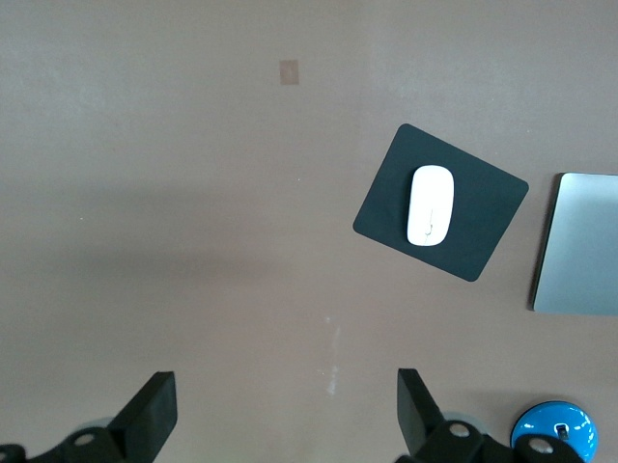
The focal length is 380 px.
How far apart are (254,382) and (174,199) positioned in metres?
0.308

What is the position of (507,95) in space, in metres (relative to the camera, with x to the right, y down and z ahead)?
(0.262, -0.189, 0.497)

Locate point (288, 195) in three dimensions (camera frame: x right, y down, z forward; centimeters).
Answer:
(-3.3, -5.6, 52.0)

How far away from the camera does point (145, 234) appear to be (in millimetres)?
528

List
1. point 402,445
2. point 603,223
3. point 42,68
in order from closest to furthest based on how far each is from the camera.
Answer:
1. point 42,68
2. point 603,223
3. point 402,445

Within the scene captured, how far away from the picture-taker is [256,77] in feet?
1.586

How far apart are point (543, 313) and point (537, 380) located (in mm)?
120

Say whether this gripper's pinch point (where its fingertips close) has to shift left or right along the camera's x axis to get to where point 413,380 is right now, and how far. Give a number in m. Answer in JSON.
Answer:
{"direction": "right", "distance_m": 0.048}

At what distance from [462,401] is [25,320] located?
27.19 inches

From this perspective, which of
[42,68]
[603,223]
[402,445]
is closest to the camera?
[42,68]

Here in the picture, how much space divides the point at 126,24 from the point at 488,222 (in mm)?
549

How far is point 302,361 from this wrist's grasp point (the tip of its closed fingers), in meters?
0.439

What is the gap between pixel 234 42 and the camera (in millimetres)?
473

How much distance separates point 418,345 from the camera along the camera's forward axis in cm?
58.1

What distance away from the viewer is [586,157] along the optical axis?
0.520 m

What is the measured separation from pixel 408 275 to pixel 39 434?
0.641 m

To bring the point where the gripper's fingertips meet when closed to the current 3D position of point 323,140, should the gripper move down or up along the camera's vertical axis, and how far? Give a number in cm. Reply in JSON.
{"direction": "up", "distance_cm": 19.1}

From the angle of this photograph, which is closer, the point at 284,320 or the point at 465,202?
the point at 465,202

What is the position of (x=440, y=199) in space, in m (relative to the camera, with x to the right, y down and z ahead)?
(0.173, -0.049, 0.502)

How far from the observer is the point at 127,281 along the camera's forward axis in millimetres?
543

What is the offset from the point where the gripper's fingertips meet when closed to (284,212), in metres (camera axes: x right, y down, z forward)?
(-0.028, -0.094, 0.362)

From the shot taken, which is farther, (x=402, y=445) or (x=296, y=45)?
(x=402, y=445)

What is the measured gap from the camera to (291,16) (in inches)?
18.41

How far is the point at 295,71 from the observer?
48.3cm

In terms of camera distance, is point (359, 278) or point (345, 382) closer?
point (359, 278)

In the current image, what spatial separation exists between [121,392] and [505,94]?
716 mm

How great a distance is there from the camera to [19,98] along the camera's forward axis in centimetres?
48.1
